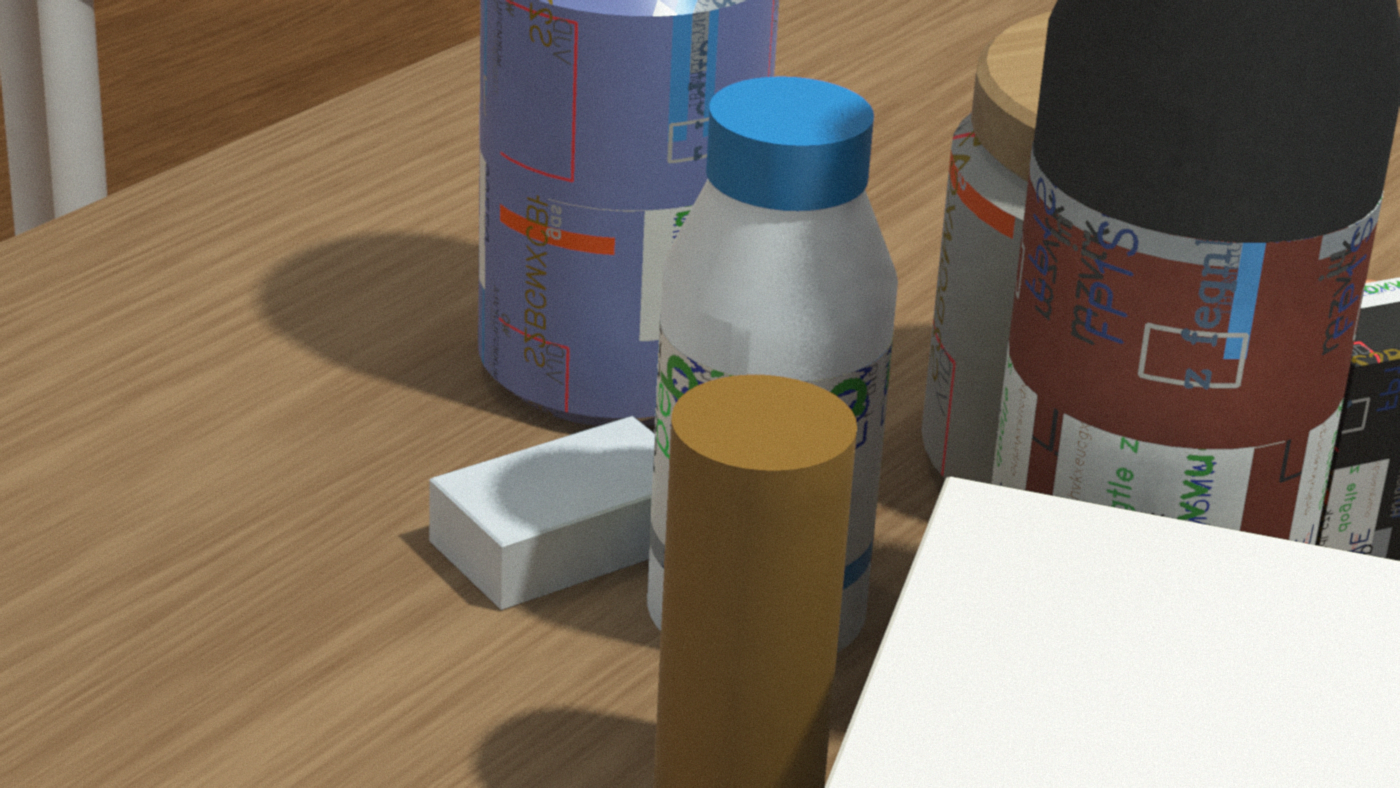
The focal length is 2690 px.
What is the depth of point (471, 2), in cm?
250.7
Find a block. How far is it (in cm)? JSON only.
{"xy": [548, 513], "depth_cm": 54.0}
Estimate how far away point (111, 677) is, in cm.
51.3
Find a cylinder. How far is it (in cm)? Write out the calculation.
Location: (752, 583)
Opposite edges: (663, 578), (842, 587)
Apparent span = √((842 − 663)² + (587 − 578)²) = 179 px
Real span ≈ 3.1 cm
Depth = focal length × real span / apparent span = 2690 × 3.1 / 179 = 46.6 cm
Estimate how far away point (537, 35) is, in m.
0.55
